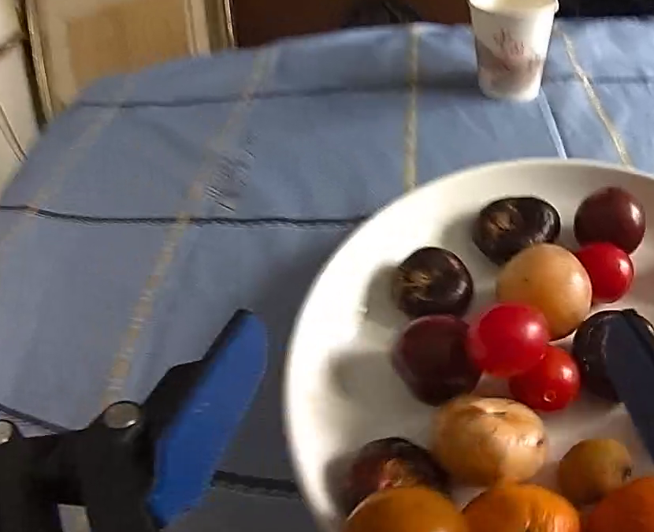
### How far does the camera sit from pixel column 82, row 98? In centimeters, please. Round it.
50 centimeters

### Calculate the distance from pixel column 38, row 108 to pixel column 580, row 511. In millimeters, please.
1625 millimeters

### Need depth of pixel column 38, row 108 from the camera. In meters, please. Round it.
1.28 meters

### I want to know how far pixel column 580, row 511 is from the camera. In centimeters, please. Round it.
15 centimeters

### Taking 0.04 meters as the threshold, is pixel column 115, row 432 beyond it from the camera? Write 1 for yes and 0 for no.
1

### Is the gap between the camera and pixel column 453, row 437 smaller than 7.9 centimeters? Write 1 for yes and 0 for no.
0

